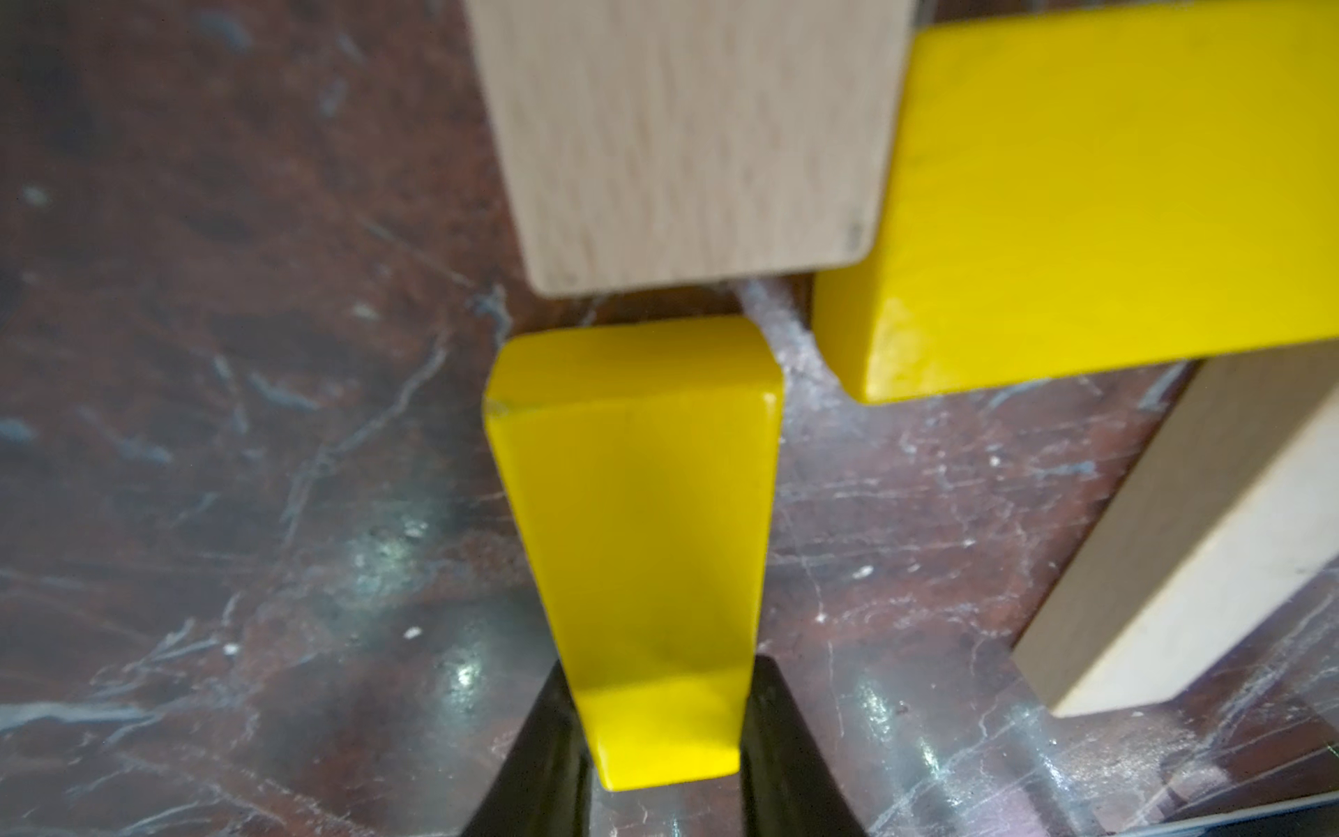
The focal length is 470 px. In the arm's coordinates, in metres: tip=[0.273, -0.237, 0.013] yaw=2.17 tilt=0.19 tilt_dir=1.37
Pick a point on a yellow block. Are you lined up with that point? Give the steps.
Yellow block: pixel (630, 416)
Spot straight below the gripper: (667, 681)
Gap right in the picture ≈ -0.005 m
Gap up in the picture ≈ 0.069 m
Picture right, in the arm's axes = (cos(yaw), sin(yaw)) = (cos(2.17), sin(2.17)) = (-0.564, 0.826)
Picture up, in the arm's axes = (-sin(yaw), cos(yaw)) = (-0.826, -0.564)
Move = gap right * picture right + gap up * picture up = -0.005 * (-0.564, 0.826) + 0.069 * (-0.826, -0.564) = (-0.054, -0.043) m
Target = tip + move = (0.273, -0.237) + (-0.054, -0.043) = (0.219, -0.280) m
Length of the move = sqrt((-0.054)^2 + (-0.043)^2) = 0.069 m
Lined up (within 0.02 m)? 0.069 >= 0.02, so no
